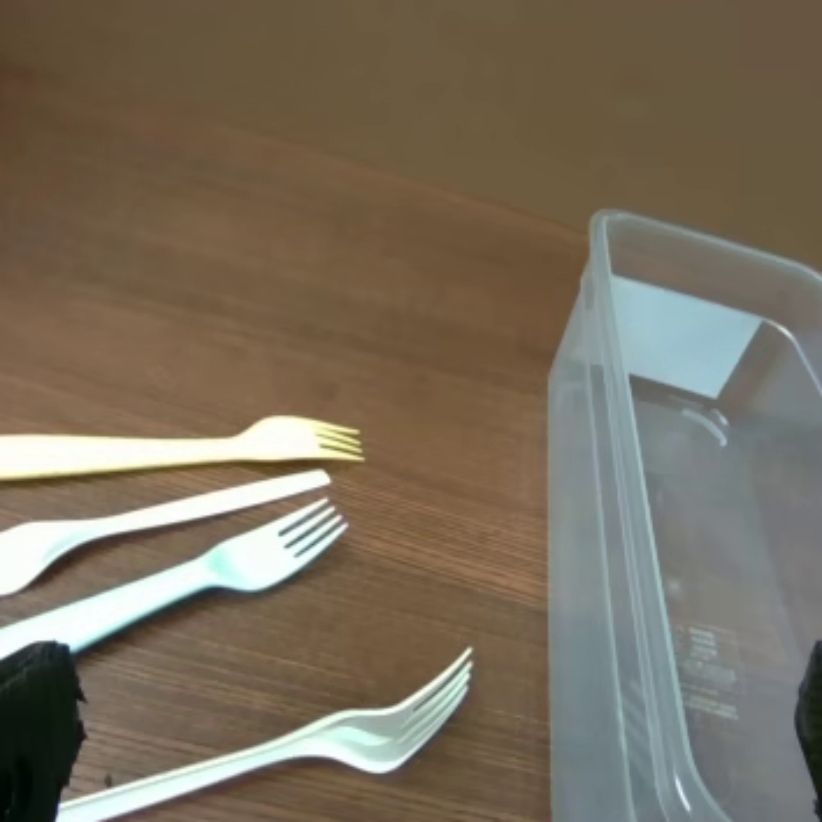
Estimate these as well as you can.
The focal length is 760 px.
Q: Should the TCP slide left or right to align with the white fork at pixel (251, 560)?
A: Left.
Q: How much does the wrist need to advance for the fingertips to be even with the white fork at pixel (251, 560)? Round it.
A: 6 inches.
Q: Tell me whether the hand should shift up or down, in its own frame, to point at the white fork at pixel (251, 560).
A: Down.
